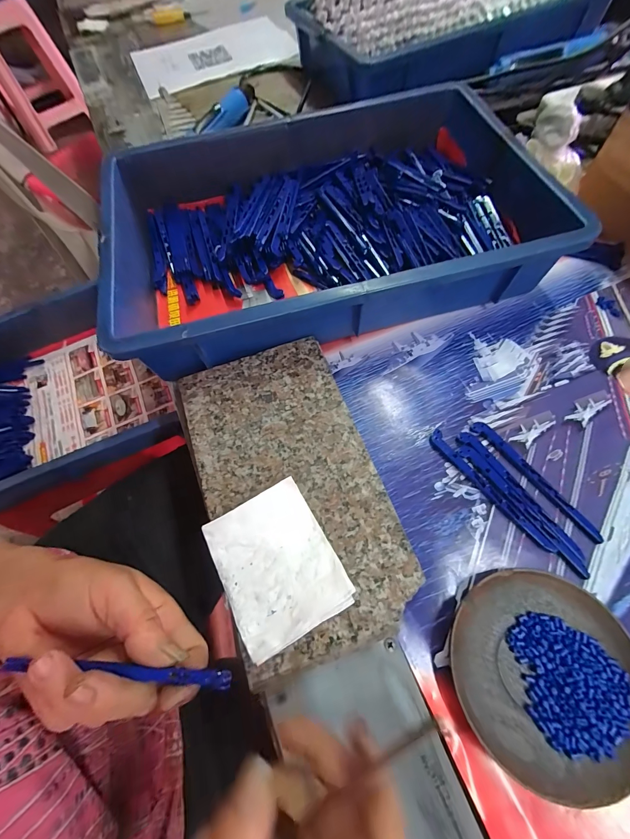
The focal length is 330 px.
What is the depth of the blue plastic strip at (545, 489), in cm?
26.9
